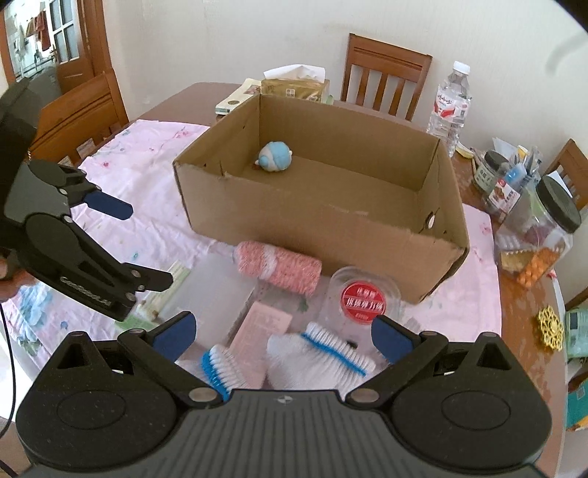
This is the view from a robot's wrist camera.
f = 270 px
Input: Checking: how far is the open cardboard box @ (323, 228) from my camera right now?
[A] 23.8 centimeters
[B] 211.5 centimeters
[C] 49.3 centimeters
[D] 102.1 centimeters
Output: A
Input: dist the frosted plastic case @ (217, 287) to the blue-and-white plush ball @ (275, 156)?
[A] 21.9 centimeters
[B] 10.4 centimeters
Output: A
Input: Which one's nearer, the spot at (170, 172) or the pink knitted roll @ (279, 267)?
[A] the pink knitted roll @ (279, 267)
[B] the spot at (170, 172)
Output: A
Input: Is distance camera to the red label @ (364, 298) smaller than 14 centimeters?
[A] No
[B] Yes
Output: A
Input: distance camera the pink carton @ (261, 327)
[A] 43.5 centimeters
[B] 23.4 centimeters
[C] 149.7 centimeters
[D] 80.7 centimeters
Output: B
Input: At what distance from the camera does the blue-and-white plush ball @ (275, 156) appear?
[A] 37.8 centimeters
[B] 56.9 centimeters
Output: A
